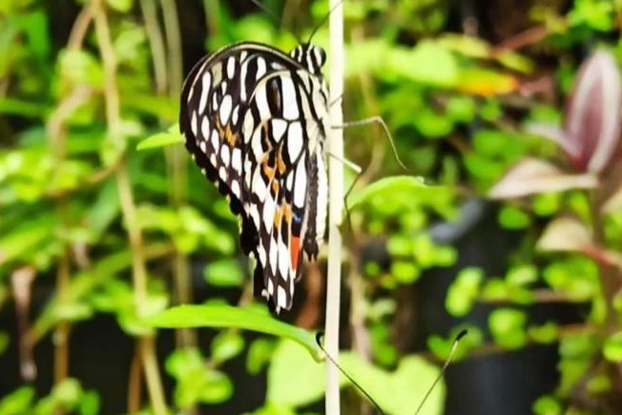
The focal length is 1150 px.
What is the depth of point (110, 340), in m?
0.343
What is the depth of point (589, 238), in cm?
31.0
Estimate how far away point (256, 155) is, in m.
0.188
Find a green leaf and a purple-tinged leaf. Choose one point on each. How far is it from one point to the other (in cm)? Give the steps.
Green leaf: pixel (232, 321), depth ≈ 18.1 cm
Purple-tinged leaf: pixel (595, 113), depth ≈ 31.2 cm
Difference in the image plane ≈ 11.2 cm
Depth difference = 31.2 - 18.1 = 13.1 cm
Straight-line distance = sqrt(difference in the image plane^2 + depth difference^2) = sqrt(11.2^2 + 13.1^2) = 17.2 cm
